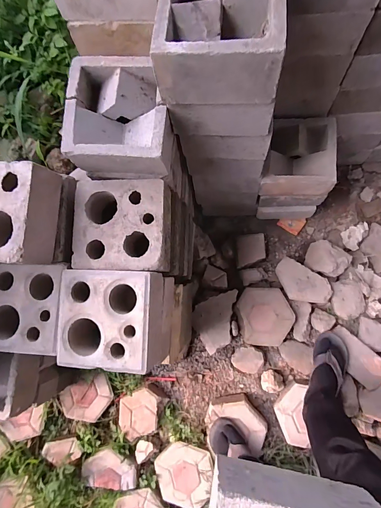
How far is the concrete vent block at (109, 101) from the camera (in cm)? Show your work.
Edges: (115, 56), (115, 178)
Actual size ~ 25.9 cm
Apparent size = 178 - 56 = 122 px
Focal length ~ 280 px
Distance from the camera = focal length * actual size / apparent size = 280 * 25.9 / 122 = 59.4 cm
